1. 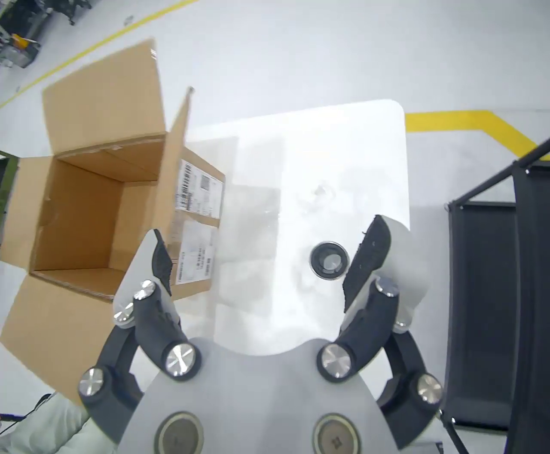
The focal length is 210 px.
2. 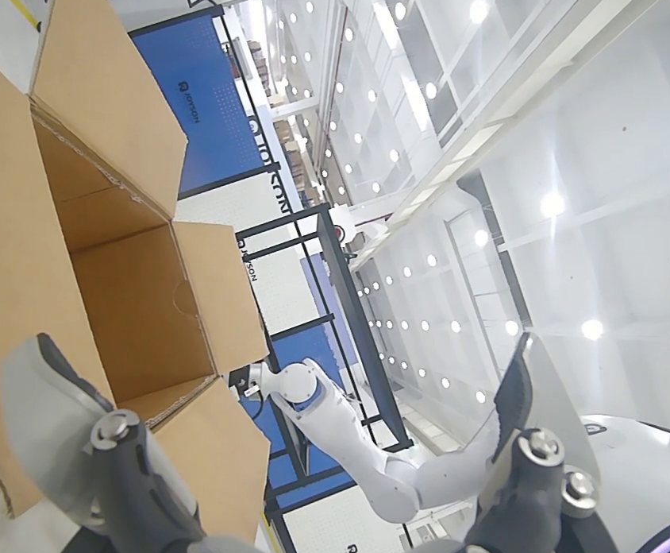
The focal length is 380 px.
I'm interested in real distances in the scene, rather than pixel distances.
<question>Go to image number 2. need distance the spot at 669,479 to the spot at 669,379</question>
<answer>Roughly 517.7 centimetres in a straight line.</answer>
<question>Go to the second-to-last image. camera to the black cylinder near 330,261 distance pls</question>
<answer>27.4 centimetres, roughly.</answer>
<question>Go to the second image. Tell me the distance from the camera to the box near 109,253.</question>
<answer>Roughly 52.6 centimetres from the viewpoint.</answer>
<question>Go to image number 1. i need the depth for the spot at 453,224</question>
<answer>Roughly 70.2 centimetres.</answer>
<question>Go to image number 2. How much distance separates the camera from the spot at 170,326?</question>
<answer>It's about 52.2 centimetres away.</answer>
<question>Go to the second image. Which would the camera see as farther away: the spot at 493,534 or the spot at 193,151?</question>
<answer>The spot at 193,151, by depth.</answer>
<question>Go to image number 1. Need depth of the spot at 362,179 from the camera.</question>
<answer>About 34.1 centimetres from the camera.</answer>
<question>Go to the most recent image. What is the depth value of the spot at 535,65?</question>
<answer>It's 423.2 centimetres away.</answer>
